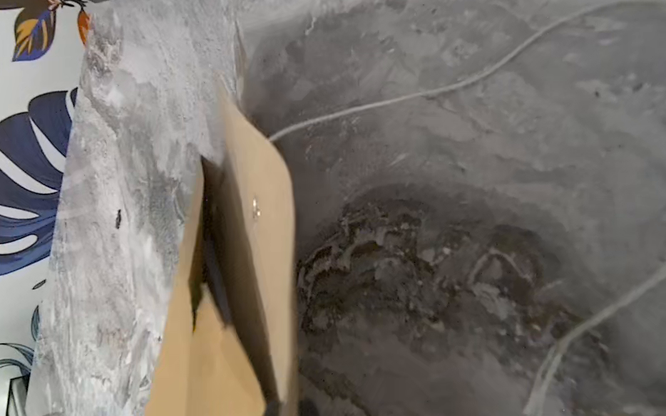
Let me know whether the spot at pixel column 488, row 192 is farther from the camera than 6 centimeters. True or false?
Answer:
true
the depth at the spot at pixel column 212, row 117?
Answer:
approximately 25.8 centimeters
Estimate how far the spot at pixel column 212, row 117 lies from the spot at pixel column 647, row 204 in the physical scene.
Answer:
approximately 20.4 centimeters
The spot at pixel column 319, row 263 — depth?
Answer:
approximately 19.4 centimeters
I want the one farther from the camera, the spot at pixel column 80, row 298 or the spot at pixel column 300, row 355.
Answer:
the spot at pixel column 80, row 298
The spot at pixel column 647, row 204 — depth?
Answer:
approximately 11.6 centimeters
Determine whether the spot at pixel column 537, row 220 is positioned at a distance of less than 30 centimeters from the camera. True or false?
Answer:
true
